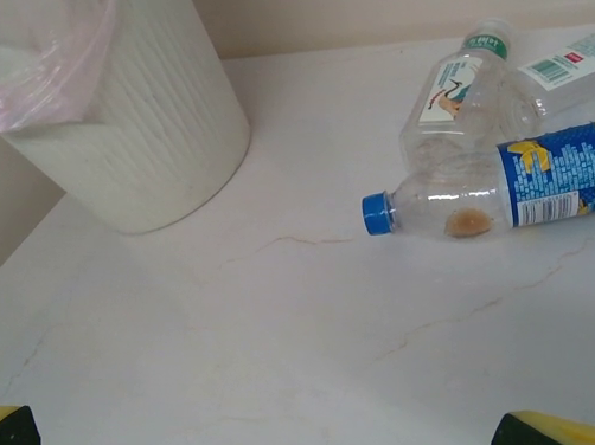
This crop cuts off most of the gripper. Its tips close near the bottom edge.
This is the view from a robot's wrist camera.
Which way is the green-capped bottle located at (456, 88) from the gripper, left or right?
Right.
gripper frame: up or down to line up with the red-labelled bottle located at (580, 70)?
Up.
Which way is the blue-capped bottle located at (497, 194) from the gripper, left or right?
Right.
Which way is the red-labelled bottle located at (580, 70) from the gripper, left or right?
Right.
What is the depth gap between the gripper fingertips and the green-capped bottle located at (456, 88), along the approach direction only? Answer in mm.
308 millimetres.
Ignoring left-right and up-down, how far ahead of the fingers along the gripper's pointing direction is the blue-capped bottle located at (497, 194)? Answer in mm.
220 millimetres.
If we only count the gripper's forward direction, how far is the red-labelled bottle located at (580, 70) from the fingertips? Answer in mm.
256 millimetres.
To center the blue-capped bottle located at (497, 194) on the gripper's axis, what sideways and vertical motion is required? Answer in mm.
Right by 151 millimetres and down by 21 millimetres.
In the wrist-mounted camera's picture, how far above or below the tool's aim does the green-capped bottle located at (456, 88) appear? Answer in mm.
Up by 35 millimetres.
